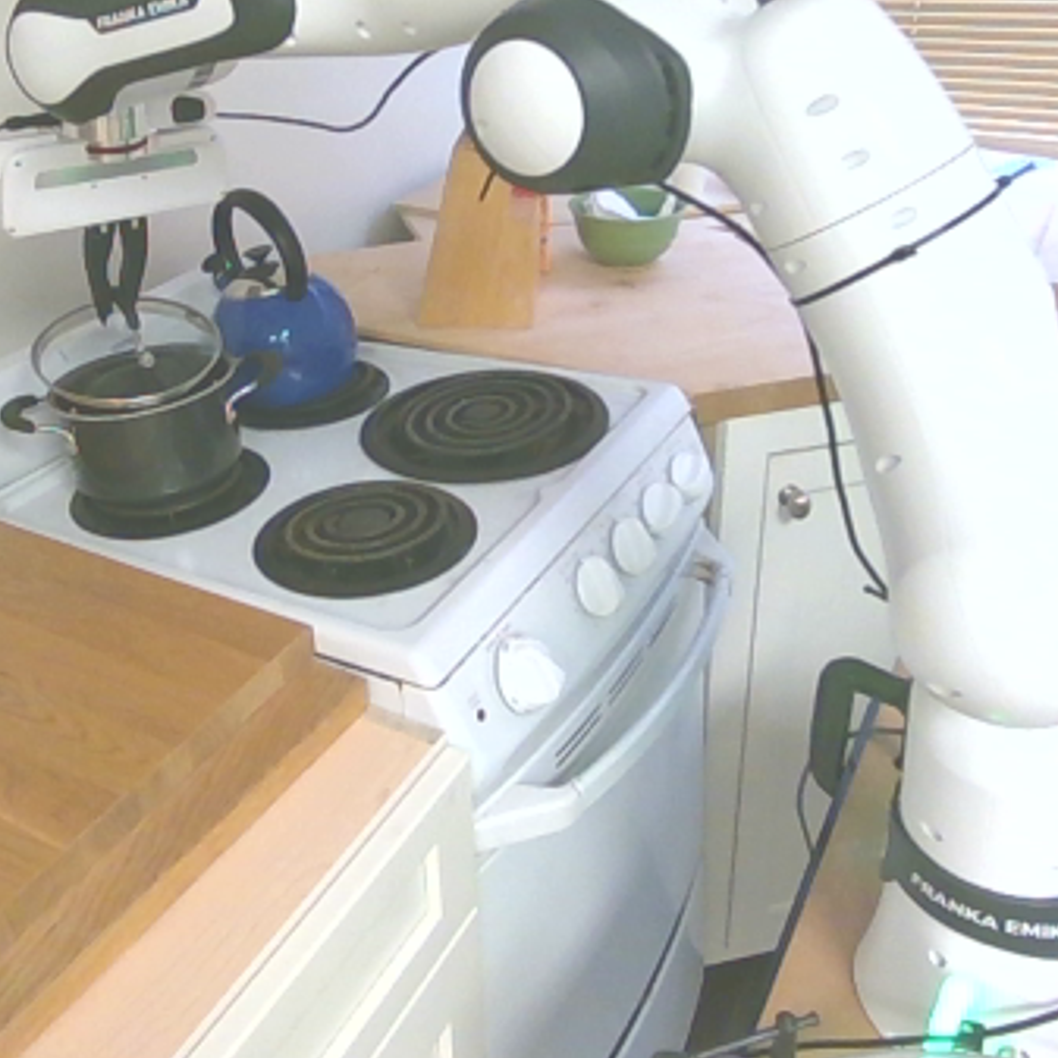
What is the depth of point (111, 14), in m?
0.806
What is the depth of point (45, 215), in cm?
102.7
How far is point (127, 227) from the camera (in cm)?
107.6
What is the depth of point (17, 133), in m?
1.002
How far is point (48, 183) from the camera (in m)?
1.019
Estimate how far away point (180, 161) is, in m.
1.068
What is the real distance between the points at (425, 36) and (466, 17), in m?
0.034
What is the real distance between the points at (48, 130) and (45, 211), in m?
0.066
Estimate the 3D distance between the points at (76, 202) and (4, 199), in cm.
6.0
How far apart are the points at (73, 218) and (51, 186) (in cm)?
3.4
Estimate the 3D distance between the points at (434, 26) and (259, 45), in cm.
11.1
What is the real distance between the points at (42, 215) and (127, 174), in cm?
7.8
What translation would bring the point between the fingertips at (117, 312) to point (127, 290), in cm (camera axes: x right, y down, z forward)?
1.1, -1.8, -1.7
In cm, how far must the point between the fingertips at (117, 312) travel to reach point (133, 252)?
6.2
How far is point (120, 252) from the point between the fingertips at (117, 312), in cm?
6.3
